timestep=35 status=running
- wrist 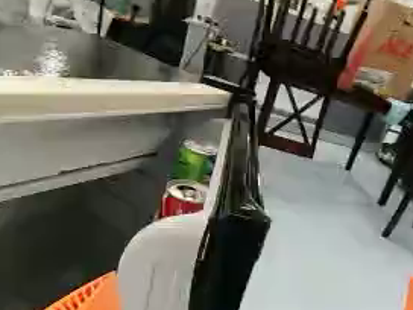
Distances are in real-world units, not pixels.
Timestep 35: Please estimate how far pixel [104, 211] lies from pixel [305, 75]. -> ~196 cm.
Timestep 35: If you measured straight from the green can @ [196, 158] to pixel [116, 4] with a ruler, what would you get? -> ~332 cm.
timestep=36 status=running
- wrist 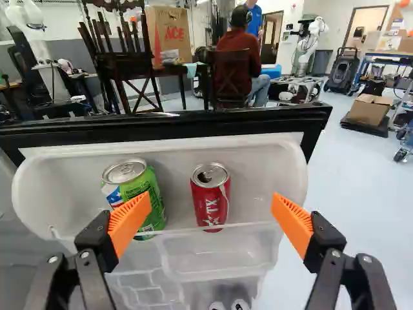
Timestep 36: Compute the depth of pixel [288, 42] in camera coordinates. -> ~583 cm.
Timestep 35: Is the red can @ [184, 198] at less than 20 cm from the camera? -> No.
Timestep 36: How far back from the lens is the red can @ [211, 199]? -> ~20 cm.
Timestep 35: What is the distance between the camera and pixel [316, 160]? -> ~335 cm.
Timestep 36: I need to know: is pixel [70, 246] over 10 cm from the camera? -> Yes.
